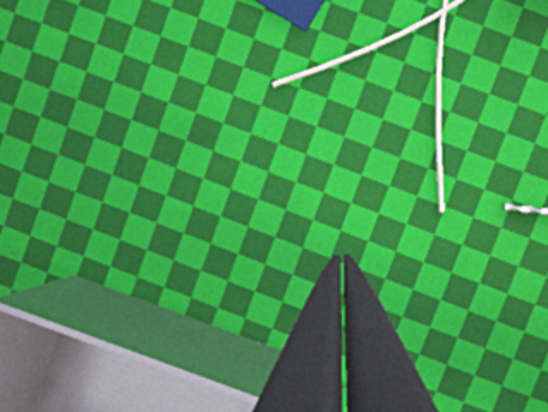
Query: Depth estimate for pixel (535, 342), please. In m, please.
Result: The camera is 0.315m from pixel (535, 342).
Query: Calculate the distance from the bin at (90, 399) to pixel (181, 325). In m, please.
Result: It's about 0.124m.
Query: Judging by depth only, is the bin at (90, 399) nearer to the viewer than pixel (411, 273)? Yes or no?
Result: no
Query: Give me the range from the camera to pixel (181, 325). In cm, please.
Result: Roughly 35.7cm.
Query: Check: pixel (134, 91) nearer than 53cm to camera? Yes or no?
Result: yes
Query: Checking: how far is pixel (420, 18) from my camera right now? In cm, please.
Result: Depth: 32.6cm.
